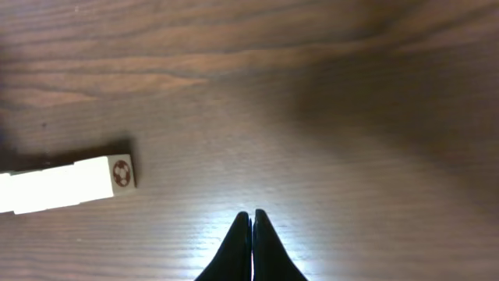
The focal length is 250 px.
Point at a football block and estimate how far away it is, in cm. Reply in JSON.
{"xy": [97, 179], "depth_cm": 18.7}
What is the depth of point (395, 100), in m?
0.181
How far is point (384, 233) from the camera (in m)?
0.181
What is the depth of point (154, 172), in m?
0.212
